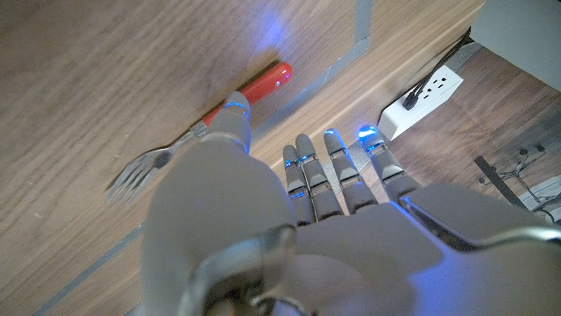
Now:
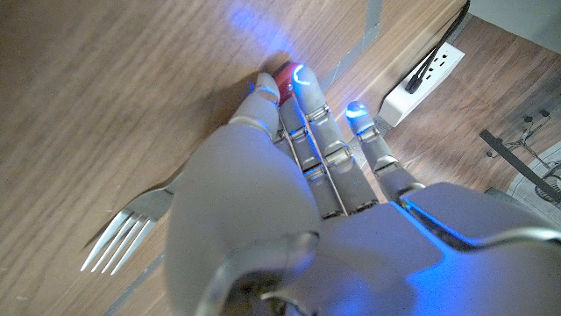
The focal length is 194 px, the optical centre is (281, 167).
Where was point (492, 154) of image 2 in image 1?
[484, 181]
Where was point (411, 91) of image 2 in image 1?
[408, 108]
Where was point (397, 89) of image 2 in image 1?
[395, 103]
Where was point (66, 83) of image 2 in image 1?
[100, 42]
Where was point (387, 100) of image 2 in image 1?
[385, 113]
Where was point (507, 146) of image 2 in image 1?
[500, 175]
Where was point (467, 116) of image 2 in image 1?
[464, 141]
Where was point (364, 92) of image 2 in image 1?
[359, 100]
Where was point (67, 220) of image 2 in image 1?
[83, 154]
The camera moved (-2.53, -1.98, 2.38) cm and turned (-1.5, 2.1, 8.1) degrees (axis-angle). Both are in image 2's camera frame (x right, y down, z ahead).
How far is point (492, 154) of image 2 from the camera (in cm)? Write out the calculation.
Same point in image 1: (484, 181)
Lens distortion: small
Corrected for the turn = (484, 181) rotated by (1.5, -2.1, -8.1) degrees = (469, 148)
Disparity in x = 469 - 492 = -23 px
Pixels from centre = 469 - 281 = 188 px
Depth = (focal length * move right - pixels from centre * move ahead) / disparity = (194 * (-2.53) - 188 * 2.38) / (-23) = (-490.82 - 447.44) / (-23) = -938.26 / (-23) = 40.8 cm
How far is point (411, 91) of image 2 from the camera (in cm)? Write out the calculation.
Same point in image 1: (408, 108)
Lens distortion: small, but non-square pixels can throw off triangulation
Depth ≈ 35.0 cm
